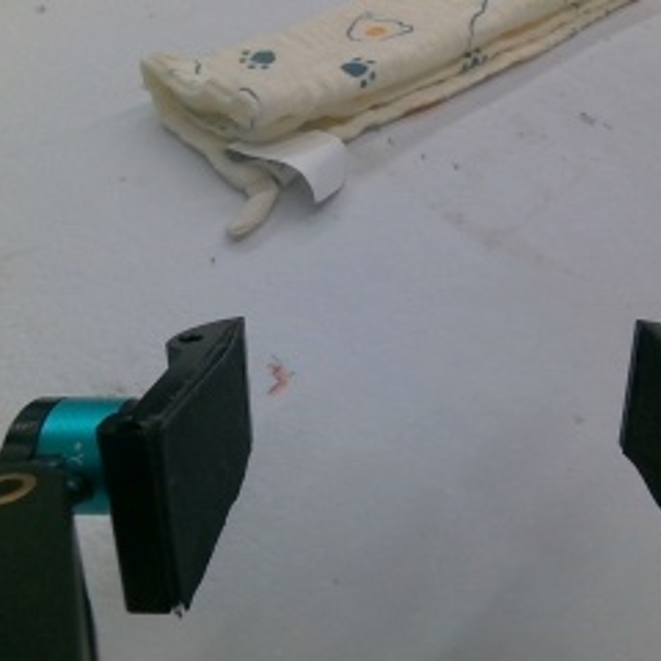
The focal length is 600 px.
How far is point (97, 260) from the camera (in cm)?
20.0
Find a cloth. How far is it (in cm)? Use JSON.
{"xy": [373, 61], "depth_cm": 23.7}
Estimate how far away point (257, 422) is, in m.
0.17
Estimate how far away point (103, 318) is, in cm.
18.5
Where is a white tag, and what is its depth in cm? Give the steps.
Pixel: (309, 155)
Edges: (278, 178), (302, 134)
Apparent size = sqrt((302 - 278)^2 + (178 - 134)^2) = 50 px
True size ≈ 1.9 cm
Distance from the camera = focal length * true size / apparent size = 600 * 1.9 / 50 = 22.8 cm
